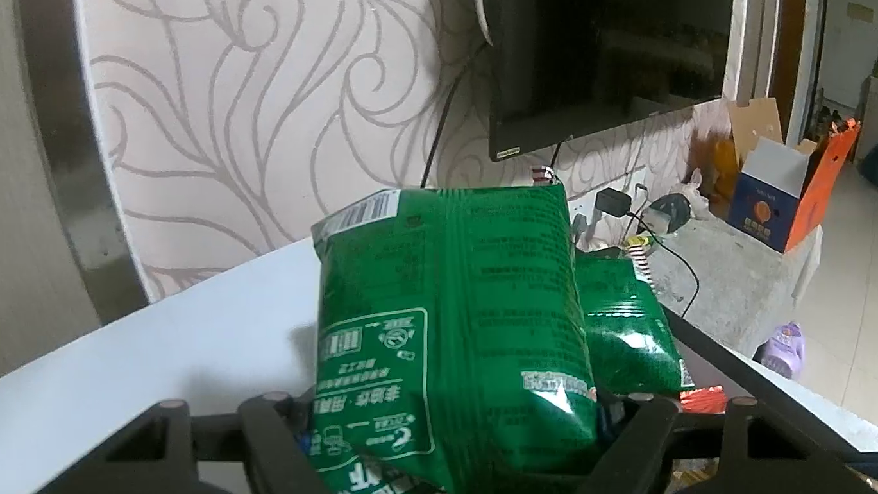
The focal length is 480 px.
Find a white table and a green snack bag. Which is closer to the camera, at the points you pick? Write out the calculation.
White table: at (127, 352), depth ≈ 29.1 cm
Green snack bag: at (447, 326), depth ≈ 10.7 cm
Compare the depths: 10.7 < 29.1
Closer to the camera: green snack bag
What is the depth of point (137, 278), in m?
0.381
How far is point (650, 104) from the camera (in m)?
0.864
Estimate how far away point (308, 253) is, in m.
0.411
